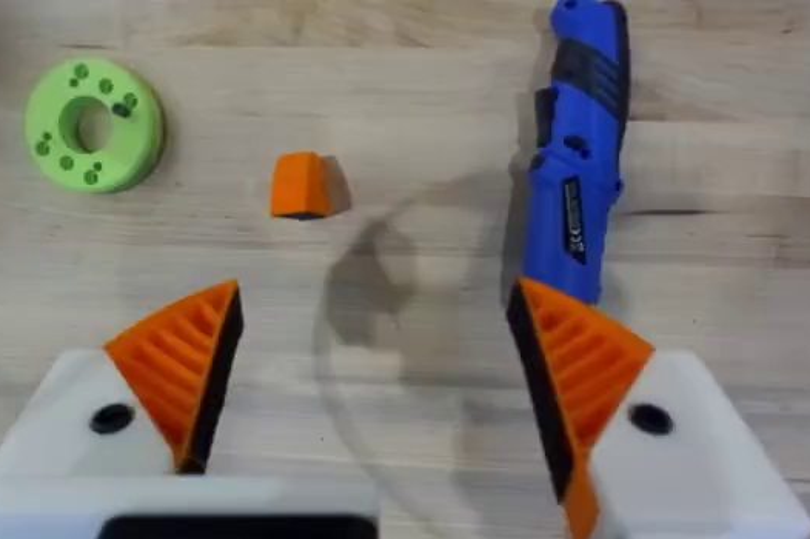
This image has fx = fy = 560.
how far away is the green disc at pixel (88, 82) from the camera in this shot 36.5 cm
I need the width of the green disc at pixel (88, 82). 9.0 cm
